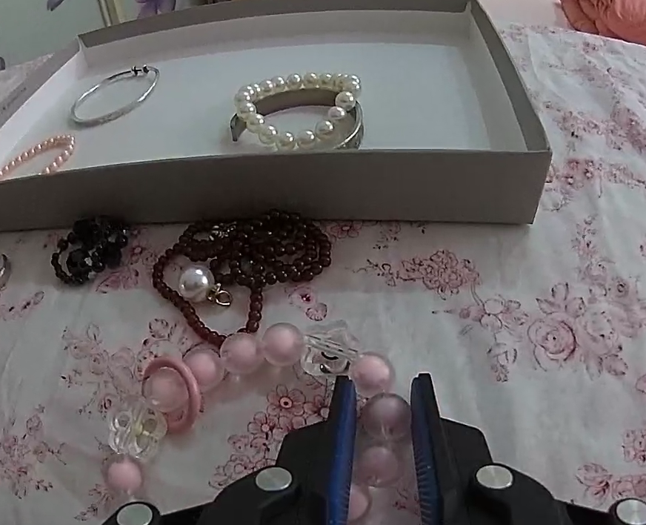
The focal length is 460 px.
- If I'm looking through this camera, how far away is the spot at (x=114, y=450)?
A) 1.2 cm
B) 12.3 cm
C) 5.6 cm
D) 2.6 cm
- B) 12.3 cm
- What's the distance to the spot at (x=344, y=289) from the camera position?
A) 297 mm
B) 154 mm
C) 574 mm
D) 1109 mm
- B) 154 mm
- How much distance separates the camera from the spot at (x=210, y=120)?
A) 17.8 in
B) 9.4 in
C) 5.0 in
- B) 9.4 in
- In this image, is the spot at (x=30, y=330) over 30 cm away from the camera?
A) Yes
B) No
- B) No
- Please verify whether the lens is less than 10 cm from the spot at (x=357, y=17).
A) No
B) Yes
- A) No
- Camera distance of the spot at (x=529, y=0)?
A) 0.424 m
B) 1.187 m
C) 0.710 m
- B) 1.187 m
